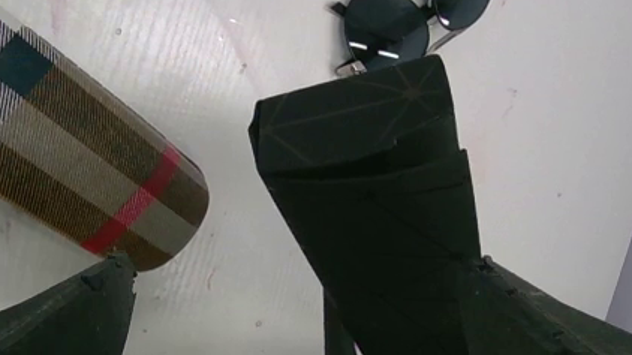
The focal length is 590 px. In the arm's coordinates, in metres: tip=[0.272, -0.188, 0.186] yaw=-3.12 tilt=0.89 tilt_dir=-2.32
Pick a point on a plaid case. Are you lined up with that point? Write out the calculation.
Plaid case: at (20, 116)
Where the gripper would land if it went straight down: (101, 175)
Error right in the image ~ -0.028 m
Error up in the image ~ 0.028 m
Image right, in the arm's axes = (cos(yaw), sin(yaw)) = (cos(-3.12), sin(-3.12)) = (-1.000, -0.022)
Image up, in the arm's axes = (-sin(yaw), cos(yaw)) = (0.022, -1.000)
Move = error right * image right + error up * image up = -0.028 * (-1.000, -0.022) + 0.028 * (0.022, -1.000) = (0.029, -0.027) m
Goal = tip + move = (0.272, -0.188) + (0.029, -0.027) = (0.301, -0.215) m
Distance to move = sqrt(0.029**2 + (-0.027)**2) = 0.040 m
Lined up (within 0.02 m)? 0.040 >= 0.02, so no
